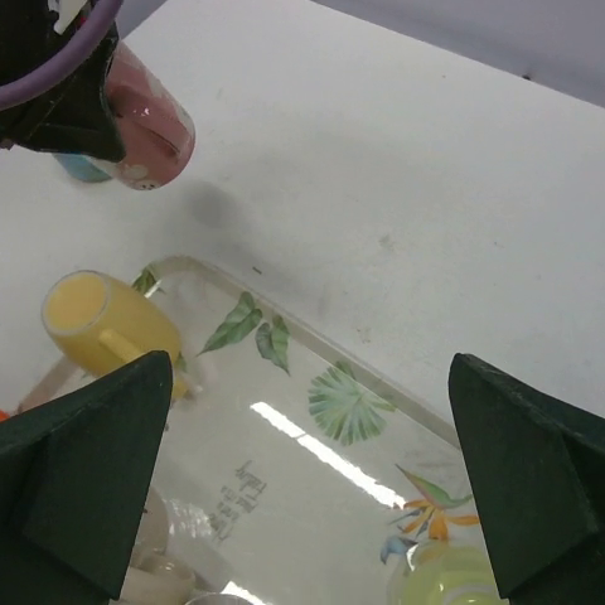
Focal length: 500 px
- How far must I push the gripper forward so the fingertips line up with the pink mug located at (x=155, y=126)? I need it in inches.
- About 10.2 in, forward only.
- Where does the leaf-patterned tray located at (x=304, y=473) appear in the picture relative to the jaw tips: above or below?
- In the picture, the leaf-patterned tray located at (x=304, y=473) is below the jaw tips.
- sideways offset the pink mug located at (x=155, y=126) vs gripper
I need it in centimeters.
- I'd say 12.1 cm to the left.
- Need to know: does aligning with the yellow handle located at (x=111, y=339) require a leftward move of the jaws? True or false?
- true
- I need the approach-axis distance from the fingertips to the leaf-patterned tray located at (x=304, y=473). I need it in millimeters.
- Roughly 67 mm ahead of the tips.
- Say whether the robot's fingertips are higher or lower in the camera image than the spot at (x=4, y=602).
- In the camera image, the robot's fingertips appear higher than the spot at (x=4, y=602).
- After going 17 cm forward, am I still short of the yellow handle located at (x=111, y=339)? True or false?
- false
